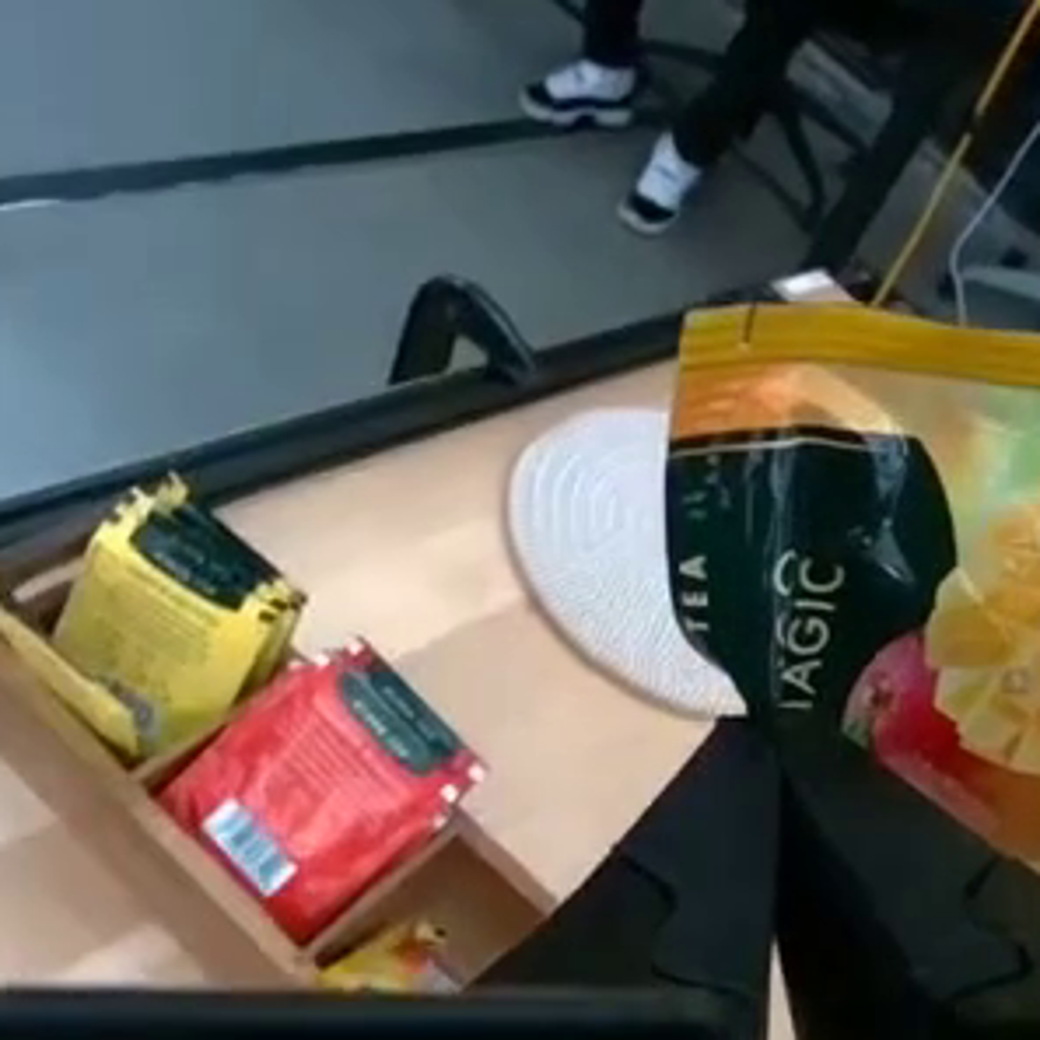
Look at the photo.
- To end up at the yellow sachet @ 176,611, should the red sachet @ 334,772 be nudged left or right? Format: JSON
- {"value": "left"}
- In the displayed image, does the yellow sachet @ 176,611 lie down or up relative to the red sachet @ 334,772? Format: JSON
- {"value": "up"}
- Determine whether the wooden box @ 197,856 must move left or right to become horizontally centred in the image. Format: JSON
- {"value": "right"}
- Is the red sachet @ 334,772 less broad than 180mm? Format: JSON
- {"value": true}
